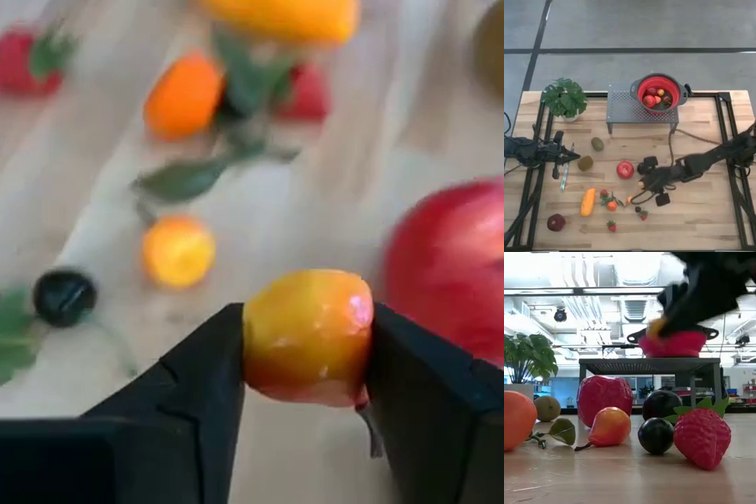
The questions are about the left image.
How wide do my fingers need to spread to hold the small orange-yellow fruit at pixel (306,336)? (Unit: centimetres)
~2.6cm
